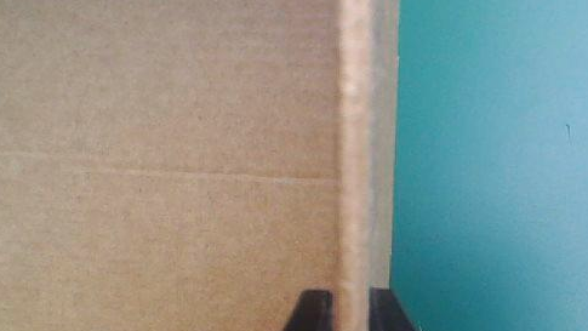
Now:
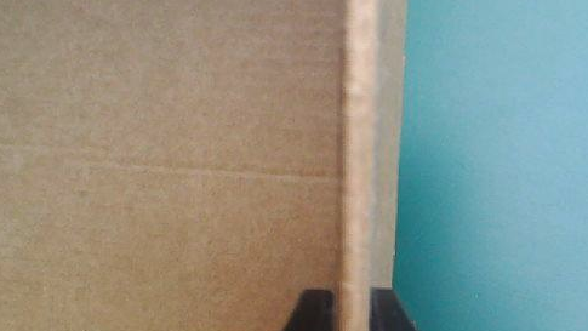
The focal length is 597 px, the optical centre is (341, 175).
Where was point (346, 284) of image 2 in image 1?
moved
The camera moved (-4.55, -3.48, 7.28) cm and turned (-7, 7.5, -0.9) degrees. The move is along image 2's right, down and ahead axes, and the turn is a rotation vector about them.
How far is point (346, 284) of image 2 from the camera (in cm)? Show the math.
Match in image 1: it moved, so can't triangulate
Depth: about 9.7 cm
